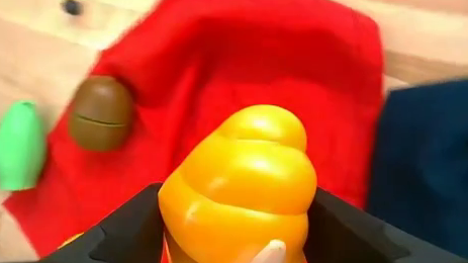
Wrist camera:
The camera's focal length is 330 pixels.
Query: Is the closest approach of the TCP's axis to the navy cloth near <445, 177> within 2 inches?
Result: No.
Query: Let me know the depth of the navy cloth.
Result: 7 inches.
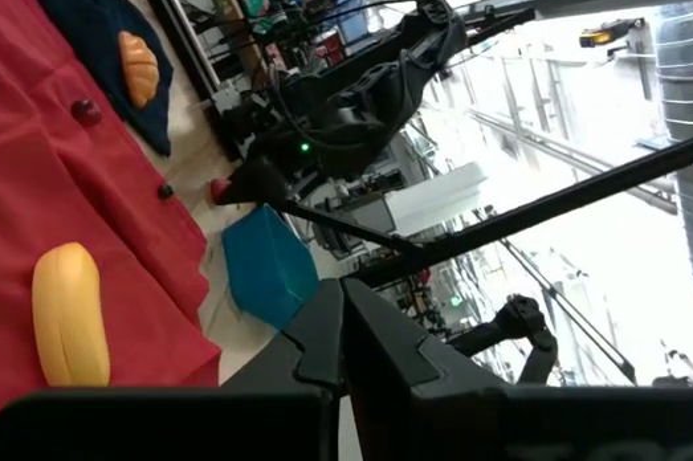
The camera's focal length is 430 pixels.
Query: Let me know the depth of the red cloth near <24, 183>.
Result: 10 inches.
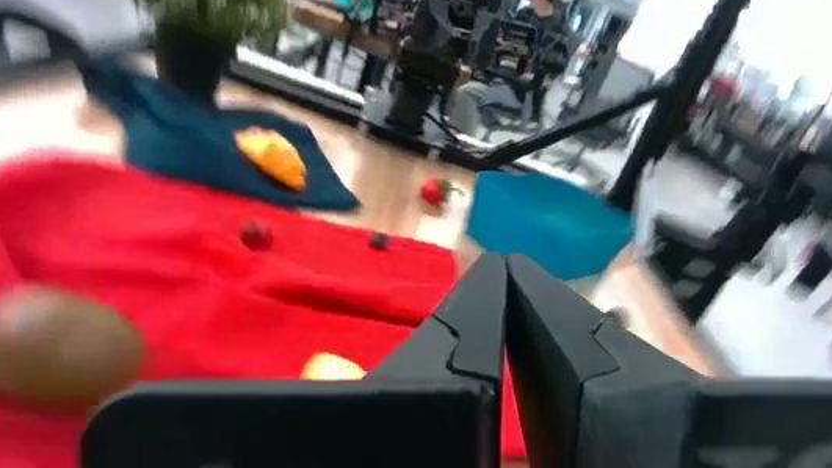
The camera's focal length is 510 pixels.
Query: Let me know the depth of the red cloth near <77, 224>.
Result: 13 inches.
